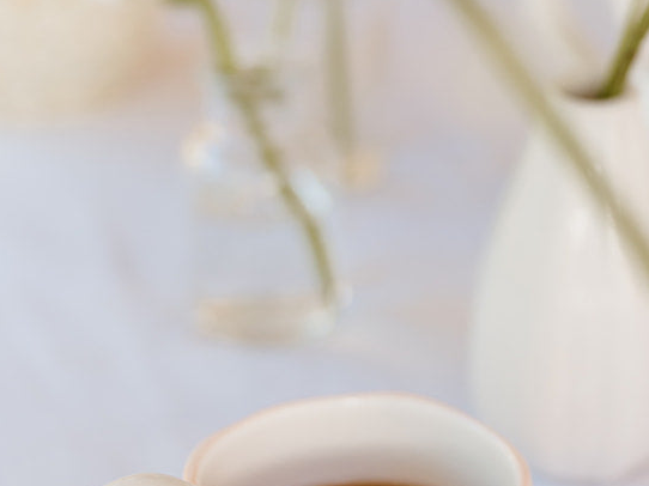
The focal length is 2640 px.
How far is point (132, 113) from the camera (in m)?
0.963
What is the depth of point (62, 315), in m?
0.834
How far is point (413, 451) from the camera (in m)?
0.668
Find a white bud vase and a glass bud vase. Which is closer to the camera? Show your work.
White bud vase: at (578, 309), depth: about 73.7 cm
Glass bud vase: at (316, 18), depth: about 96.0 cm
Compare the depths: 73.7 < 96.0
Closer: white bud vase
